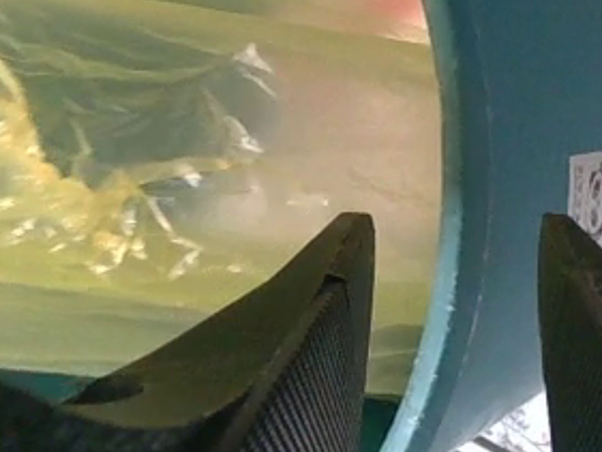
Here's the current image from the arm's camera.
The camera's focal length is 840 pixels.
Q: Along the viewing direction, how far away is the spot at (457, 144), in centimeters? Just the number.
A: 17.0
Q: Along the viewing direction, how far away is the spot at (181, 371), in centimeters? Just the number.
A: 8.3
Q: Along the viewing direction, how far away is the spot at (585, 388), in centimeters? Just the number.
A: 8.1
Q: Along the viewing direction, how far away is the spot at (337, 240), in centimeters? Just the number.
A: 12.6
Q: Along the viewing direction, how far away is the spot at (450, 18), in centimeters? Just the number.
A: 16.6
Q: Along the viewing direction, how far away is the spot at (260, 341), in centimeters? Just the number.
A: 9.2
